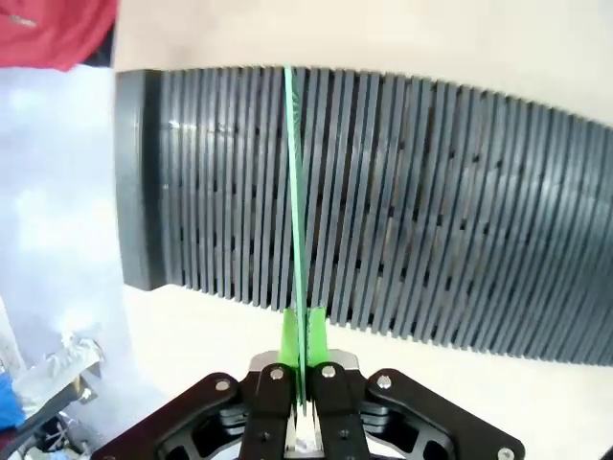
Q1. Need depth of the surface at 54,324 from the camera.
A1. That's 1927 mm.

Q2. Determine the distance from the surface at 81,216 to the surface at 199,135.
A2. Around 1693 mm.

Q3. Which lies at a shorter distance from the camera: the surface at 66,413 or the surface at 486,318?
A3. That would be the surface at 486,318.

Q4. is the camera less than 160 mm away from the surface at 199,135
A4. nope

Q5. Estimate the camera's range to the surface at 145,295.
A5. Roughly 326 mm.

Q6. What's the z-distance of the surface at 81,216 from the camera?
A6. I'd estimate 1540 mm.

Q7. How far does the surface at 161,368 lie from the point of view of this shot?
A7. Looks like 354 mm.

